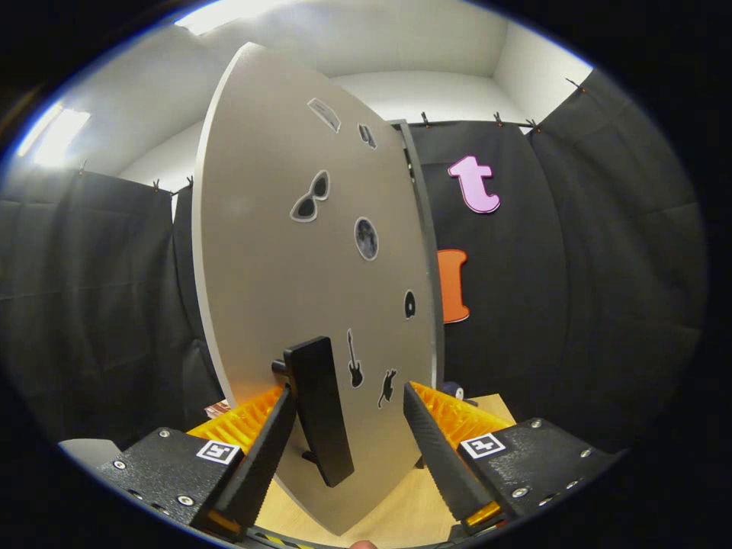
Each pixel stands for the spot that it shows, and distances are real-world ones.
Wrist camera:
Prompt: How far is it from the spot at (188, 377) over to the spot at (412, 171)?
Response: Measured point to point, the spot at (188, 377) and the spot at (412, 171) are 132.3 centimeters apart.

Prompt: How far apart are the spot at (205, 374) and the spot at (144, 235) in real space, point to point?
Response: Measured point to point, the spot at (205, 374) and the spot at (144, 235) are 87.6 centimeters apart.

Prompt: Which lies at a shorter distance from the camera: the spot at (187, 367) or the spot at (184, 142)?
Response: The nearer to the camera, of the spot at (187, 367) and the spot at (184, 142), is the spot at (187, 367).

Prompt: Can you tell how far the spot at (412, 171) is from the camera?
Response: The image puts the spot at (412, 171) at a depth of 41.8 centimeters.

